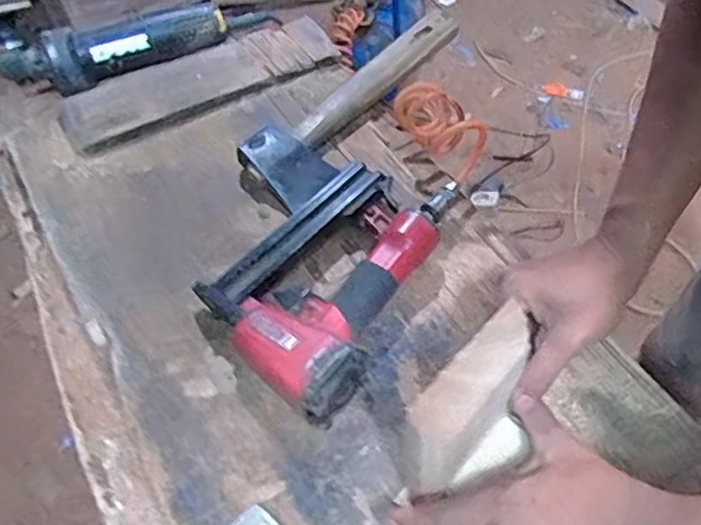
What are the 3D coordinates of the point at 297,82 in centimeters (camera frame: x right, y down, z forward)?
(-6.3, -22.1, 79.4)

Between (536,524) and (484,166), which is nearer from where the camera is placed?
(536,524)

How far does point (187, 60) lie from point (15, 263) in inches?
49.22

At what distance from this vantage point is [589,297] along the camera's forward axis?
0.44m

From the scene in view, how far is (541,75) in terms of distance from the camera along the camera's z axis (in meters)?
2.10

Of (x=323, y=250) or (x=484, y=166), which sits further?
(x=484, y=166)

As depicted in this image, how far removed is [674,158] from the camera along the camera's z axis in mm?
411

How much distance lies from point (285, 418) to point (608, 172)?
138.8 cm

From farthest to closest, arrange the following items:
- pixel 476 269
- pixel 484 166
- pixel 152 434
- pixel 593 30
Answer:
pixel 593 30
pixel 484 166
pixel 476 269
pixel 152 434

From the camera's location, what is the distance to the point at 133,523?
538 mm

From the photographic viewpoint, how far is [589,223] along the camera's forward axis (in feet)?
5.04

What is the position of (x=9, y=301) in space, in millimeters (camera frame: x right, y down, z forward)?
(-800, 84, 1720)

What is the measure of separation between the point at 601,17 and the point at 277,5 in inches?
52.52

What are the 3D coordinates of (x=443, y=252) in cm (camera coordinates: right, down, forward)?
(9.2, -1.0, 63.0)

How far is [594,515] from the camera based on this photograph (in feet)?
1.30

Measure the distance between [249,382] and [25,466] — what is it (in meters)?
1.12

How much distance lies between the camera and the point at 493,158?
5.383 ft

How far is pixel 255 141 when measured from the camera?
27.29 inches

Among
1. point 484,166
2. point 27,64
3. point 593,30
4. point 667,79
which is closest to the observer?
point 667,79

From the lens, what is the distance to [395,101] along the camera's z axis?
76.1 centimetres

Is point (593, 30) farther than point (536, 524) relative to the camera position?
Yes

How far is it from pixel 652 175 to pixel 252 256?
35.7cm

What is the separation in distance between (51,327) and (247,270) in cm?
19.1
